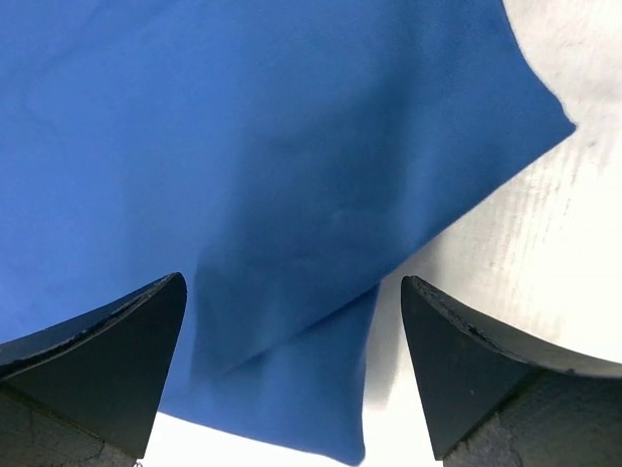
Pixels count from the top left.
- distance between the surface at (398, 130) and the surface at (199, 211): 3 inches
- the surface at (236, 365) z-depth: 7 inches
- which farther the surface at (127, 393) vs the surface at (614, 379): the surface at (127, 393)
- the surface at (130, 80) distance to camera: 6 inches
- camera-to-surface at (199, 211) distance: 6 inches
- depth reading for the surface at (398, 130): 6 inches
